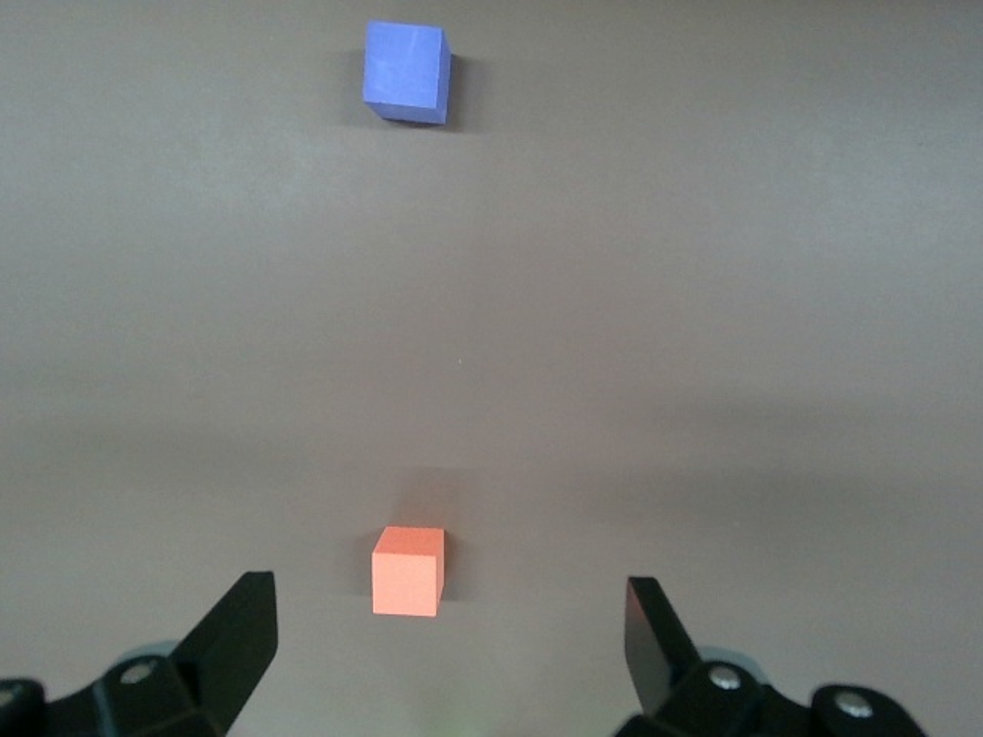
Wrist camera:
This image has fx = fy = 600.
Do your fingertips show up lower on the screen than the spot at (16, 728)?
No
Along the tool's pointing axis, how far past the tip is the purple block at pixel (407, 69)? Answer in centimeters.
About 33.3 cm
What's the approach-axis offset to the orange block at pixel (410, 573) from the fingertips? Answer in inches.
About 14.6 in
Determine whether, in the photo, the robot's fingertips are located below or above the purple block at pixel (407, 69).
Below
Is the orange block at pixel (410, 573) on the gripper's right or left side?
Left
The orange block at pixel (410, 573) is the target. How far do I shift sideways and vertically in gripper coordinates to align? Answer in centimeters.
6.4 cm to the left, 17.3 cm down
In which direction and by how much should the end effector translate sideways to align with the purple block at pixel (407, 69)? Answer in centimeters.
5.5 cm to the left
